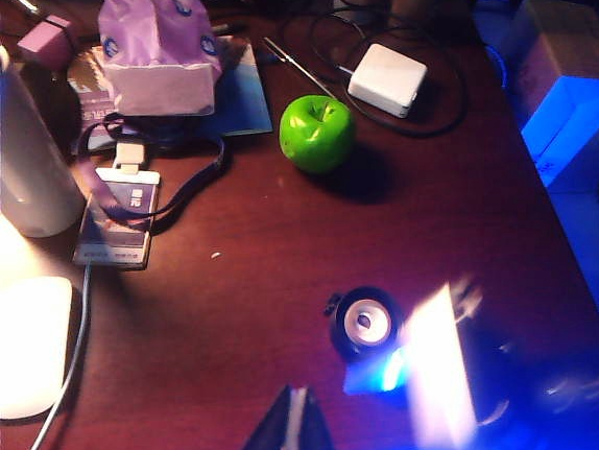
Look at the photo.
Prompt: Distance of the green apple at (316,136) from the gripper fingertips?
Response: approx. 38.6 cm

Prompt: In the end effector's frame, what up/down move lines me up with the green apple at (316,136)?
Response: 8.7 cm down

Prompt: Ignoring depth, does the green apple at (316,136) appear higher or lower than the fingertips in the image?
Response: higher

